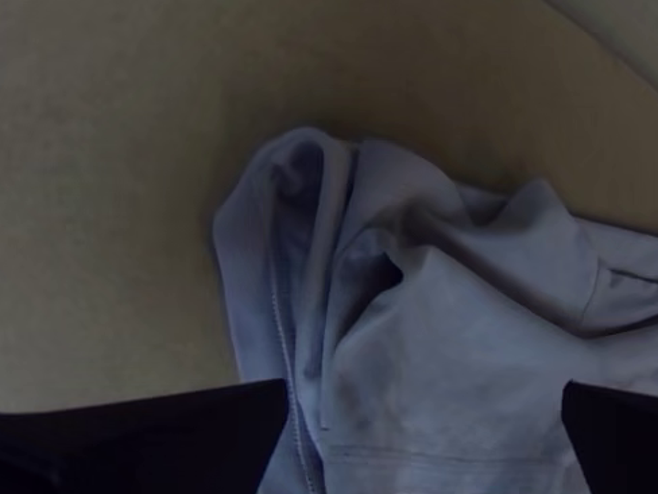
Along the camera's viewing axis, the shirt at 455,362 is 19.2 cm out.
The camera's distance to point 647,311 comes out to 30.1 cm.
Seen from the camera, point 459,371 lies at a depth of 19.4 cm.
Looking through the camera, point 85,367 is about 15.2 cm away.
The depth offset of point 479,35 relative to point 548,458 is 6.6 cm.
The distance separating point 479,35 and the shirt at 455,362 is roughly 21.5 cm.
